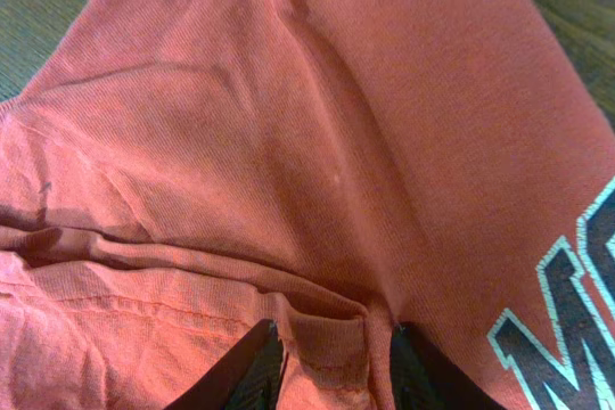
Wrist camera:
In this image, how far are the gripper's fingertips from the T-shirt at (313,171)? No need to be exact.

The T-shirt at (313,171) is located 5 cm from the end effector's fingertips.

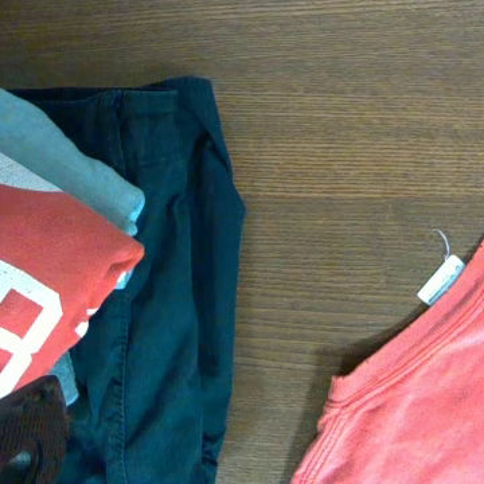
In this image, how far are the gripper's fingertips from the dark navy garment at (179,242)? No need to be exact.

The dark navy garment at (179,242) is located 16 cm from the end effector's fingertips.

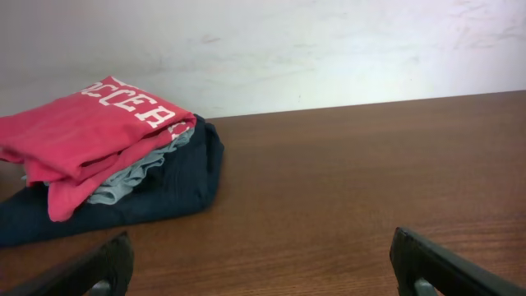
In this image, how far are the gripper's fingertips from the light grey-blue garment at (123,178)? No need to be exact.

The light grey-blue garment at (123,178) is located 29 cm from the end effector's fingertips.

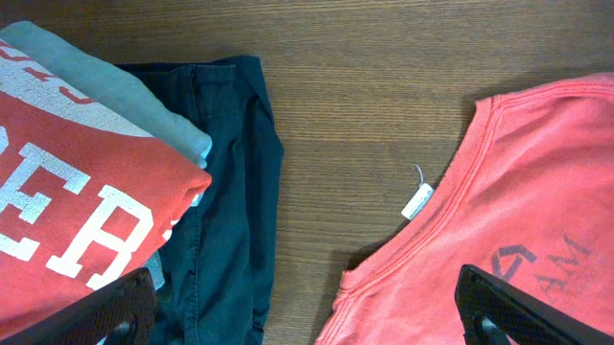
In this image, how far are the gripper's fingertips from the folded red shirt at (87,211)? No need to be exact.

The folded red shirt at (87,211) is located 14 cm from the end effector's fingertips.

